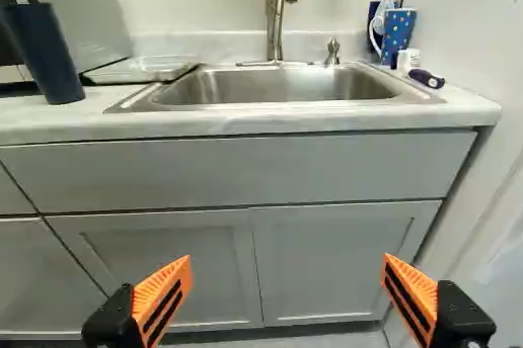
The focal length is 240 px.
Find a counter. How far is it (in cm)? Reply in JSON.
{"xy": [255, 120], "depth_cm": 40.6}
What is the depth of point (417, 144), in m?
0.44
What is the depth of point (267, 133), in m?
0.42
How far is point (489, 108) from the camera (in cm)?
41.1
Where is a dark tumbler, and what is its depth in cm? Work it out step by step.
Pixel: (46, 56)
Endpoints: (21, 60), (65, 41)
Size in the image = √((65 − 21)² + (60 − 41)²) = 48 px
Real size ≈ 8.1 cm
Depth = focal length × real size / size in the image = 240 × 8.1 / 48 = 40.5 cm
